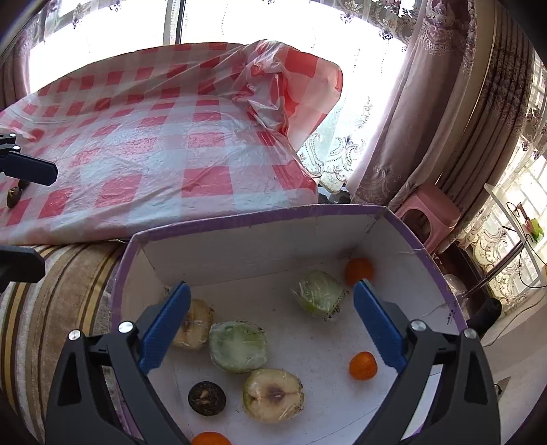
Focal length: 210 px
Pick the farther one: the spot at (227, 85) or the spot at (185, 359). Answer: the spot at (227, 85)
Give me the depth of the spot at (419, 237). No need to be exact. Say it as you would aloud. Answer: forty-eight inches
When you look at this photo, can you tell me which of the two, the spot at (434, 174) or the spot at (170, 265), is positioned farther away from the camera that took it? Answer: the spot at (434, 174)
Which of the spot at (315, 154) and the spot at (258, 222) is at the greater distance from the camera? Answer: the spot at (315, 154)
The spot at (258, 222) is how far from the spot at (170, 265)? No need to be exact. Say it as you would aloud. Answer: four inches
